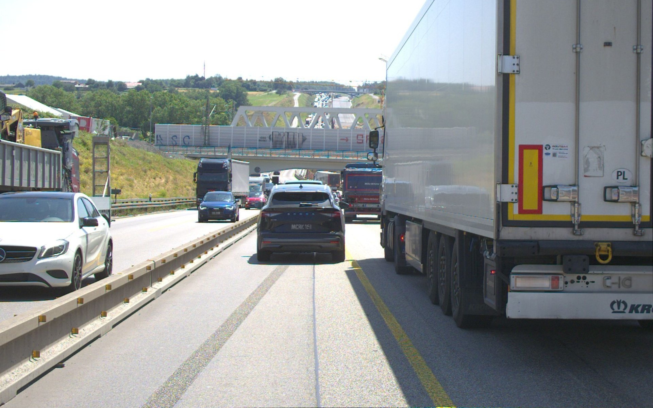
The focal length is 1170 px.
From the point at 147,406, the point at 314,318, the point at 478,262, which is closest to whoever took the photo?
the point at 147,406

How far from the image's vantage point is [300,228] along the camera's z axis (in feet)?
75.5

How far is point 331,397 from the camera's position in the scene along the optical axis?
8369 millimetres

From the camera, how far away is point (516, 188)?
8983mm

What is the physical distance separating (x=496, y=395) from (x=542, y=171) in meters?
1.76

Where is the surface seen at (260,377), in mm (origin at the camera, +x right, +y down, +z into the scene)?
(-508, 1408, 9311)

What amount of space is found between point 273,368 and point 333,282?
8.78 metres

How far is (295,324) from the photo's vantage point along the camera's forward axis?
42.1 ft

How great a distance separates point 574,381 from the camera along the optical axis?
9.27m

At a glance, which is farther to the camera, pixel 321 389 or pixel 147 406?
pixel 321 389

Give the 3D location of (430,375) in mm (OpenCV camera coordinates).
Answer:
(867, 1419, 9490)

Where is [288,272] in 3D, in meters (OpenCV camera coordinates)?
(-0.62, 1.27, 20.48)

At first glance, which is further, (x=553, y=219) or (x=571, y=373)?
(x=571, y=373)

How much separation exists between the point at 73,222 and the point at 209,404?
9.32 m

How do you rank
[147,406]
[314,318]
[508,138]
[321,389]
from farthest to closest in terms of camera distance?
1. [314,318]
2. [508,138]
3. [321,389]
4. [147,406]

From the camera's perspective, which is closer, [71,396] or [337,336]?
[71,396]

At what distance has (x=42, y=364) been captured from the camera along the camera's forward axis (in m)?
8.94

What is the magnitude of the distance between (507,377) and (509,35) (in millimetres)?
2728

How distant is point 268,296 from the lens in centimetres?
1611

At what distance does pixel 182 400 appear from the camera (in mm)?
8136

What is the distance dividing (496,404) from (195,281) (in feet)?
37.3

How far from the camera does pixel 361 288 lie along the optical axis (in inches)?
690

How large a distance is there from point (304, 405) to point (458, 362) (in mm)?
2429
